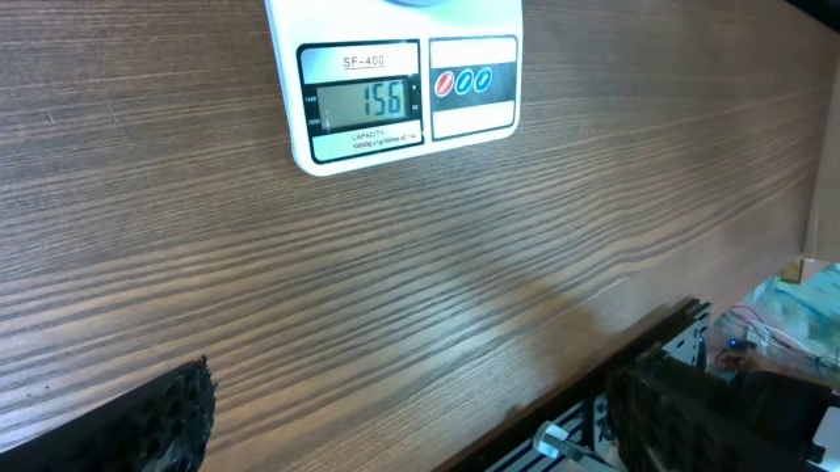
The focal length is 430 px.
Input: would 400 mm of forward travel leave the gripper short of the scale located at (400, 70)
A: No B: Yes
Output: A: No
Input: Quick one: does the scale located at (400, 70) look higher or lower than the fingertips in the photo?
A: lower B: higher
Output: B: higher
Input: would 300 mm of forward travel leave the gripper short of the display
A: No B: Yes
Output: A: No
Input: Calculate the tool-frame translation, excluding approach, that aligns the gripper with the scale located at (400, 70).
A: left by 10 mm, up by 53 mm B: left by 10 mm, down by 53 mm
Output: A: left by 10 mm, up by 53 mm
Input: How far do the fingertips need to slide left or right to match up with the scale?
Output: left by 10 mm
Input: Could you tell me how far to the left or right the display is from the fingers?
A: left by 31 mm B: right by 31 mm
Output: A: left by 31 mm
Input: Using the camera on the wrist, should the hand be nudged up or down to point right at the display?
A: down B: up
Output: B: up
